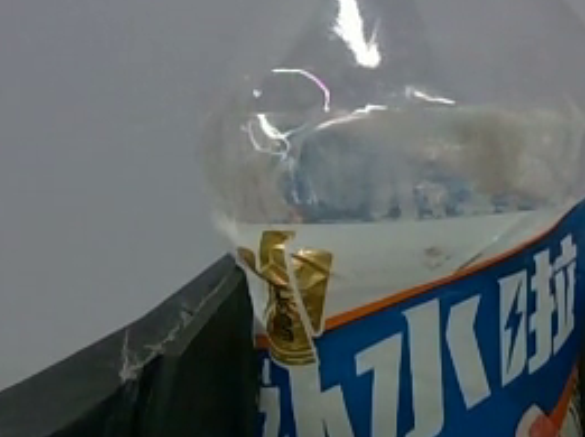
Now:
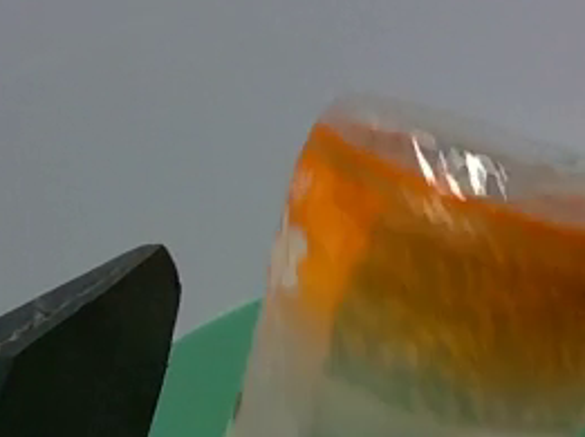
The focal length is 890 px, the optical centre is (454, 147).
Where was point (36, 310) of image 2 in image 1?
on the gripper
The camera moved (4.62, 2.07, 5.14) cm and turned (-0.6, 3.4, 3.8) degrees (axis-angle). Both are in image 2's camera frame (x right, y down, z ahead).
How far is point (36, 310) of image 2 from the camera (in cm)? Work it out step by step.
Same point in image 1: it moves with the camera, so can't triangulate
Depth by eye ≈ 11.1 cm
